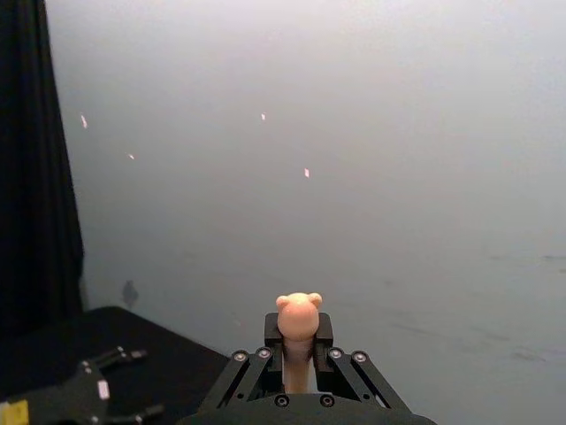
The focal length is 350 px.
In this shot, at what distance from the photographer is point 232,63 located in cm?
56.4

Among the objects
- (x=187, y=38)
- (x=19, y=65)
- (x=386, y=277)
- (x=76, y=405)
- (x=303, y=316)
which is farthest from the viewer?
(x=19, y=65)

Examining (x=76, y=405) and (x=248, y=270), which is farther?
(x=248, y=270)

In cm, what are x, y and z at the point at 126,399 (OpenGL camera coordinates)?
(-24.5, -29.7, -54.9)

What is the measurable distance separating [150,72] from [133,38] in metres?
0.086

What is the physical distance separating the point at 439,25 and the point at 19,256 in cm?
102.2

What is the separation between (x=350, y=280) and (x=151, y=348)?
43.7 centimetres

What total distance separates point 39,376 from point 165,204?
0.370m

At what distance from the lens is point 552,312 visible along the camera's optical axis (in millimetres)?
375

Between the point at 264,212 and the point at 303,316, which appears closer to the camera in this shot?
the point at 303,316

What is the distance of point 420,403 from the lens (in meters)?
0.473

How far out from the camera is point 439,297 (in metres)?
0.438

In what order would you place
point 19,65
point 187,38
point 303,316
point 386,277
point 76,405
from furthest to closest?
point 19,65 → point 187,38 → point 386,277 → point 76,405 → point 303,316

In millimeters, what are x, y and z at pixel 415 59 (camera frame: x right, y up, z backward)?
(160, 182, -412)

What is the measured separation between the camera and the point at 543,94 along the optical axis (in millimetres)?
351

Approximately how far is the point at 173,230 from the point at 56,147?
43.7 centimetres

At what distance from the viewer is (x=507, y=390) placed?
412 millimetres

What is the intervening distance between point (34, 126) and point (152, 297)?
0.515 meters

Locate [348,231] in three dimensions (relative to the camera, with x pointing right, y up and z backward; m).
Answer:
(0.095, -0.027, -0.495)

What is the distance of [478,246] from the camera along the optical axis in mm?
405

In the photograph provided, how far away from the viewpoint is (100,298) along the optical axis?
0.918 m

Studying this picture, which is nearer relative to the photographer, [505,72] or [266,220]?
[505,72]

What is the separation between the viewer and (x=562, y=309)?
1.216 ft
